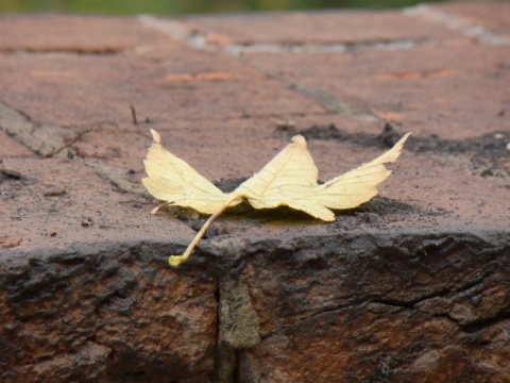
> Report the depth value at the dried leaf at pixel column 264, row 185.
39.2 cm
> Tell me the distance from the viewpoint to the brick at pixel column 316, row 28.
70.8 cm
